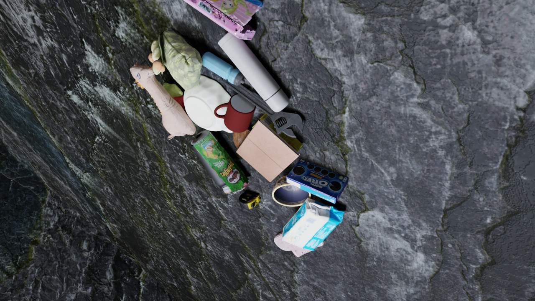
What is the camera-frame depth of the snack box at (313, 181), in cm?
104.1
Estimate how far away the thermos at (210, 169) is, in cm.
130.4
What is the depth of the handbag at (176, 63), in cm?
102.1
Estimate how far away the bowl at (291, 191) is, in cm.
112.9
